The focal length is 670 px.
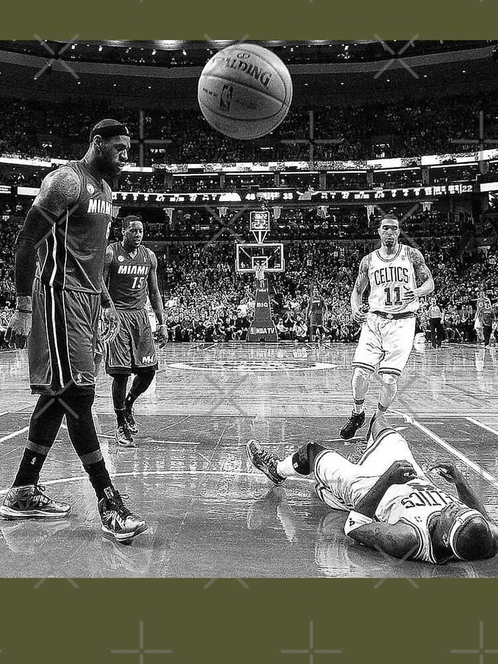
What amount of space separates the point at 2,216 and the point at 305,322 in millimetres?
15856

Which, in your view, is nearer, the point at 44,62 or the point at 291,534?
the point at 291,534

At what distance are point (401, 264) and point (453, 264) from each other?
910 inches

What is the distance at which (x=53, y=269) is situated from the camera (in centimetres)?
305

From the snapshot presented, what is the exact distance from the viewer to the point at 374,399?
27.0ft

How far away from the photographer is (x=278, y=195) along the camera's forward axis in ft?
103

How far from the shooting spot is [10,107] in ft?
99.5

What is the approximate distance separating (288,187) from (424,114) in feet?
24.2

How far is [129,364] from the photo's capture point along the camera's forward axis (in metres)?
5.34

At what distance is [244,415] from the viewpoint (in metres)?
6.39

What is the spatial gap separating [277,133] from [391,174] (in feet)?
19.9

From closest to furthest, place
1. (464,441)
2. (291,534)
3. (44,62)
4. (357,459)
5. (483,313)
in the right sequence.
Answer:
(291,534) < (357,459) < (464,441) < (483,313) < (44,62)

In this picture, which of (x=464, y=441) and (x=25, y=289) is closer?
(x=25, y=289)

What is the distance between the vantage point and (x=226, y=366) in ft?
40.4

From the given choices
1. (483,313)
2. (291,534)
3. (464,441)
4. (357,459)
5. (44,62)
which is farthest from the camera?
(44,62)

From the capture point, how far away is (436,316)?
66.2 ft

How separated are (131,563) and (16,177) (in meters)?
30.0

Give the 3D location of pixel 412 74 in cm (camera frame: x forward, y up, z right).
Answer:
(3014, 1166, 739)

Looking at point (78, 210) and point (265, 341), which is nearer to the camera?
point (78, 210)

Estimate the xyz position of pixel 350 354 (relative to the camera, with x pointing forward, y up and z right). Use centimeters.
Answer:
(1575, -53, 241)

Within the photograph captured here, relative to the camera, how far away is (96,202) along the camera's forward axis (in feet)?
10.2

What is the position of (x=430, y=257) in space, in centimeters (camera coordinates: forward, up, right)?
(2842, 316, 776)

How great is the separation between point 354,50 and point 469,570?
1175 inches
